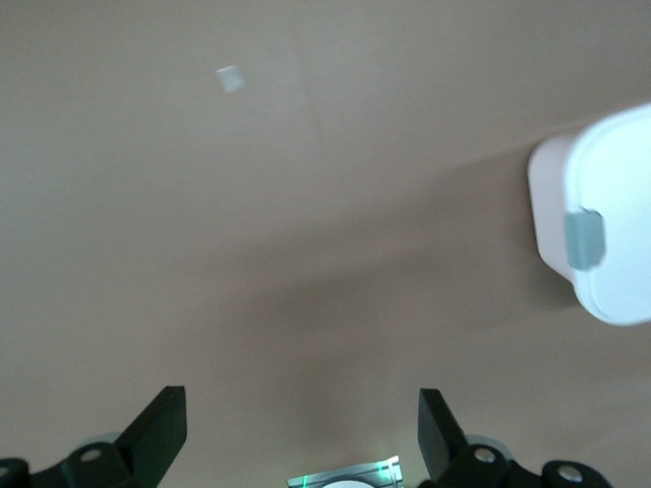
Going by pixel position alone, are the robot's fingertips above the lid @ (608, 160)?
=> No.
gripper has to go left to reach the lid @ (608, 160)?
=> no
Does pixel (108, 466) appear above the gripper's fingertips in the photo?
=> No.
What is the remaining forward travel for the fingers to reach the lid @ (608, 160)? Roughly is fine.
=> About 25 cm.
